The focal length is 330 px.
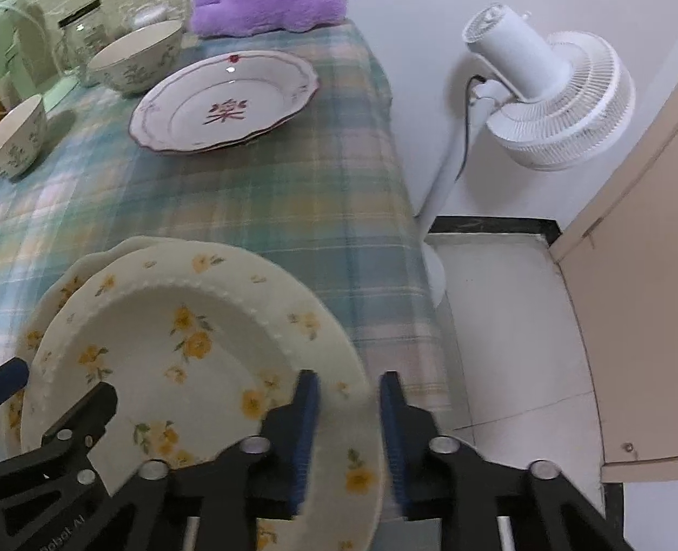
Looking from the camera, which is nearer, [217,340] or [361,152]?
[217,340]

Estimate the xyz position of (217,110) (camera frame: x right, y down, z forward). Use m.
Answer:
(-0.116, -0.159, 0.276)

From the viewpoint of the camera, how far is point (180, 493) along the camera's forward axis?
0.193ft

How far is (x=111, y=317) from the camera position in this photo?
0.396 ft

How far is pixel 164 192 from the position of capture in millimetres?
233

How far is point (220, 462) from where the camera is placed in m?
0.069

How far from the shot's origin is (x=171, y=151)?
212 mm

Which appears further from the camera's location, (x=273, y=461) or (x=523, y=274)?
(x=523, y=274)

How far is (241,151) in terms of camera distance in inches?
9.95

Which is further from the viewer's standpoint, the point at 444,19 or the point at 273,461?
the point at 444,19

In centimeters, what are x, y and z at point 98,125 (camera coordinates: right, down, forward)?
(-28.5, -18.3, 28.9)

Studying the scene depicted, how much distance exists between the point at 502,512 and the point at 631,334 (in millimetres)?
1043

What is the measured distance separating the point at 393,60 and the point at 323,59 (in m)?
0.275

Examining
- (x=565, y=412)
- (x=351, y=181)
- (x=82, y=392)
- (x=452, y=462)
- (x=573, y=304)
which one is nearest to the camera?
(x=452, y=462)

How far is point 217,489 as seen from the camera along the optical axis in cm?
6.0

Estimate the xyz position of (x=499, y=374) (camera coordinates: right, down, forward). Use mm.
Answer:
(480, 292, 883)

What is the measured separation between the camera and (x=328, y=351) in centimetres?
11.1

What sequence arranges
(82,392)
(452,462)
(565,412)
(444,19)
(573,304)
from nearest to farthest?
(452,462)
(82,392)
(444,19)
(565,412)
(573,304)

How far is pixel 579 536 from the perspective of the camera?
4.1 cm

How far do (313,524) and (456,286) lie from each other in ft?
3.279

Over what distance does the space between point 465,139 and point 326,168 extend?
38.6cm

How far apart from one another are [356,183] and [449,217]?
0.861 metres

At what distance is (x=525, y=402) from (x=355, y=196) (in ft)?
3.051
